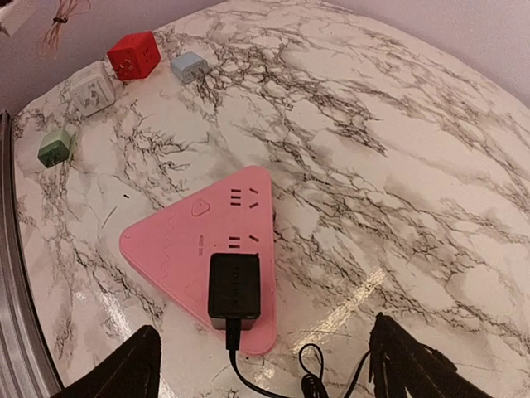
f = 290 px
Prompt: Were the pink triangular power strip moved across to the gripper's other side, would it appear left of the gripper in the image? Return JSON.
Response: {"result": "no"}

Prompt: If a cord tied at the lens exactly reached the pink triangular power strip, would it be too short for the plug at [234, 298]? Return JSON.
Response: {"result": "no"}

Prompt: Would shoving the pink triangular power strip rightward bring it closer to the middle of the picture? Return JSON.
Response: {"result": "yes"}

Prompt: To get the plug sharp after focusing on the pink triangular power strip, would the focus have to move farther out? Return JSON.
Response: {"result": "no"}

